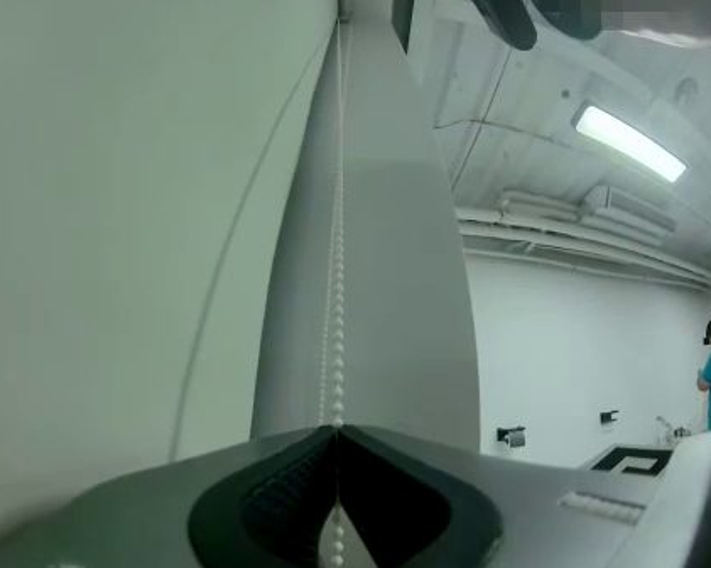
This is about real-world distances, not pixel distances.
> How far from the spot at (380, 196) is the spot at (380, 203)?
1.2 centimeters
> How far does the camera sit from the spot at (537, 183)?
182.1 centimeters
> Now determine: the spot at (455, 283) or the spot at (504, 97), which is farther from the camera?
the spot at (504, 97)
